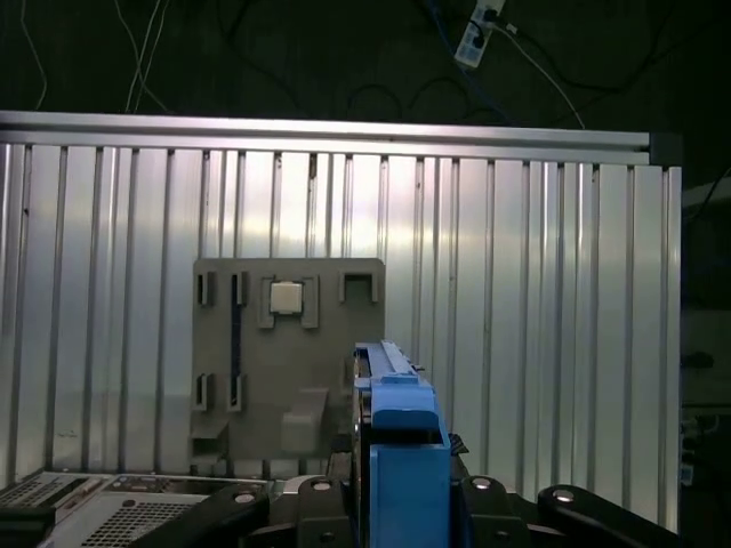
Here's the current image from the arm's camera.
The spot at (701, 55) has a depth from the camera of 1.4 meters.
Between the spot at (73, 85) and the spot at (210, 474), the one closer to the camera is the spot at (210, 474).
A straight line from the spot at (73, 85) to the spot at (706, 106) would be 1.9 meters long.
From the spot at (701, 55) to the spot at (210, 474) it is 1.7 meters.
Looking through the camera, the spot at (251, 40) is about 1.4 meters away.
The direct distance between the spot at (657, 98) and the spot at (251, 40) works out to 1.2 meters.
